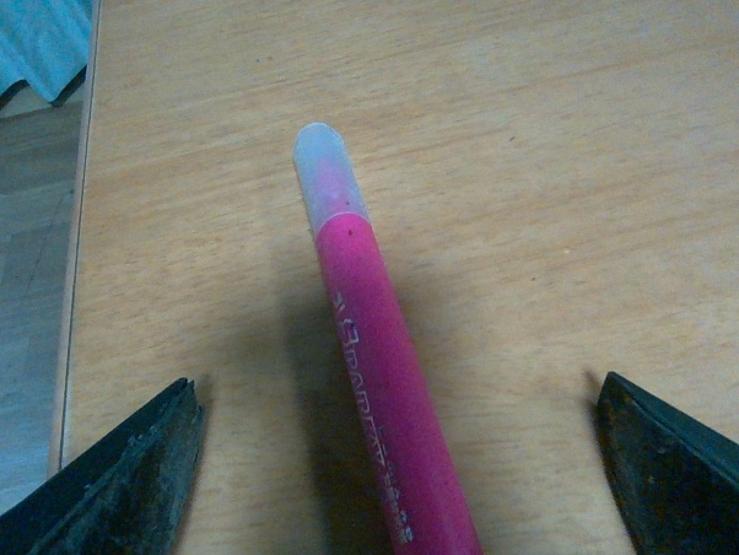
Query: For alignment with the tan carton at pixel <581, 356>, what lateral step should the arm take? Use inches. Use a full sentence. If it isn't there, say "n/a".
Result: n/a
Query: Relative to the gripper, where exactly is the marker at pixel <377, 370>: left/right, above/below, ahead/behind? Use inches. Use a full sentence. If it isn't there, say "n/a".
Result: In the tool frame, the marker at pixel <377, 370> is offset from the fingertips by 0.1 in to the left, 0.5 in up and 0.2 in back.
